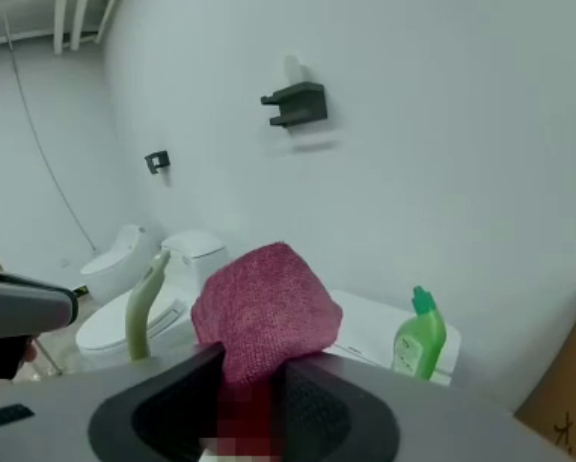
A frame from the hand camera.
pink cloth (x, y): (264, 298)
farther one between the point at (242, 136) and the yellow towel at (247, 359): no yellow towel in this image
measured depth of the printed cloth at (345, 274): not in frame
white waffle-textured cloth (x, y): no white waffle-textured cloth in view
